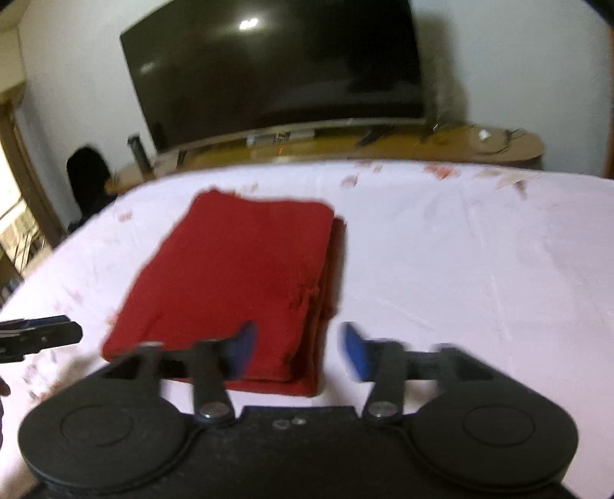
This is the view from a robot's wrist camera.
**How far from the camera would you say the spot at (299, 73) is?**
About 31.9 inches.

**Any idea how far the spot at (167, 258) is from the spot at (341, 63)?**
Around 32.9 inches.

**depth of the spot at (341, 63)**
29.9 inches or so.

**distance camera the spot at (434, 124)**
36.5 inches.

